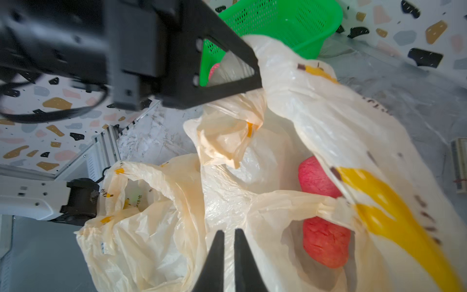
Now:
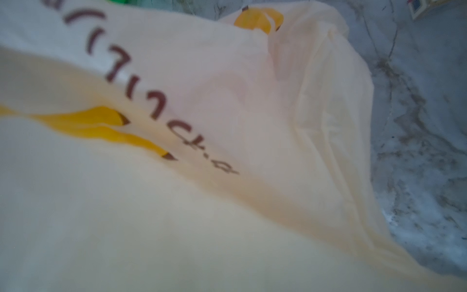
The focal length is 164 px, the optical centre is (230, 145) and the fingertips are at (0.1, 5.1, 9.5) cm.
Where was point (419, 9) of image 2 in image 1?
[460, 190]
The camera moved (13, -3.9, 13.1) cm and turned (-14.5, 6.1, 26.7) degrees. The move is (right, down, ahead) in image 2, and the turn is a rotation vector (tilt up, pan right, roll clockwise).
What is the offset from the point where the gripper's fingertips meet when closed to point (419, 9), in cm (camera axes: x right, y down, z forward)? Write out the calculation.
Same point in image 1: (460, 190)
Lens distortion: small, but non-square pixels can throw off triangulation
Depth ≈ 15.9 cm
Right of the camera ≈ 18.5 cm
Down from the camera ≈ -12.3 cm
From the fingertips = (right, down, depth) - fingertips = (18.5, -12.3, 15.9) - (0.1, 5.1, 9.5) = (18.4, -17.4, 6.4) cm
Between the fingers? no
